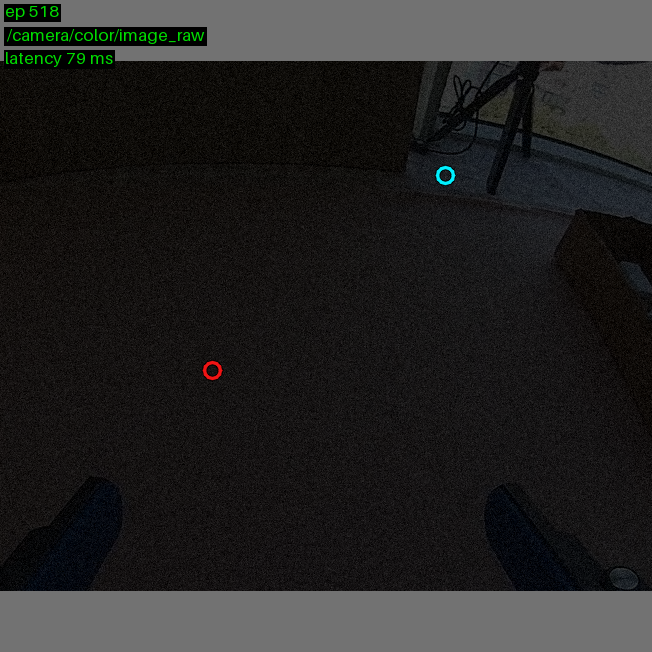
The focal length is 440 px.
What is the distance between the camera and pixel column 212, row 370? around 0.285m
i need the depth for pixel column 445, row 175 around 0.520m
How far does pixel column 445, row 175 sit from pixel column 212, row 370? around 0.394m
